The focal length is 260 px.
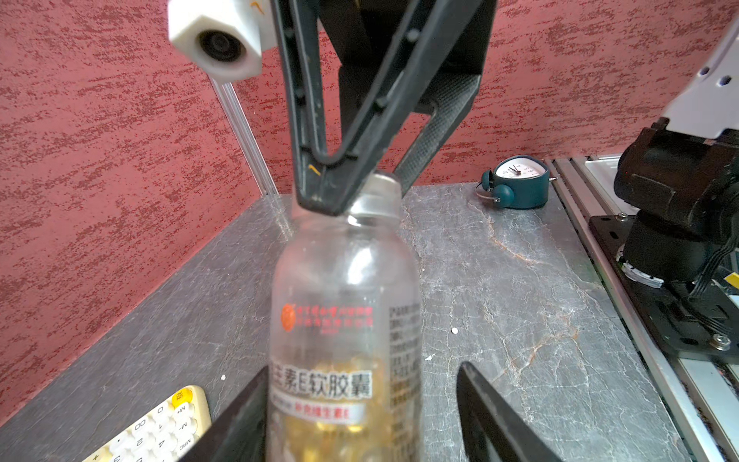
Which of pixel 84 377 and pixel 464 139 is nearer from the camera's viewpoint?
pixel 84 377

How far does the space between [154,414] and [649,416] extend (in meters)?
0.453

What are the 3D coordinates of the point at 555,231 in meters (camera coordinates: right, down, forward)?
(0.280, 0.002, 0.386)

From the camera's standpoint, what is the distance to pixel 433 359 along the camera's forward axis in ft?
0.912

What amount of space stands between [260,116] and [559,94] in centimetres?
67.8

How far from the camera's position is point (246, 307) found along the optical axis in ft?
1.330

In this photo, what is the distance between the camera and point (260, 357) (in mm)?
329

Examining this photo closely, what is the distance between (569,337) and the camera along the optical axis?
0.265m

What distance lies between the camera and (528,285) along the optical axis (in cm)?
32.3

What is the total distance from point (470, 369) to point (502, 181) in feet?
1.347

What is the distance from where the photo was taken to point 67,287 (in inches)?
16.04

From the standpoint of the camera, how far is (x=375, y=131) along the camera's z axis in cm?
6.9

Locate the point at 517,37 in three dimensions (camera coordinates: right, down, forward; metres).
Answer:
(0.265, -0.316, 0.458)

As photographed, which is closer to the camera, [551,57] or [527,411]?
[527,411]

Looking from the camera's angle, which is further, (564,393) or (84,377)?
(84,377)

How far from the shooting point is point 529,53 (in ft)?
1.527

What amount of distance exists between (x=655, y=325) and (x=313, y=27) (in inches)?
14.15
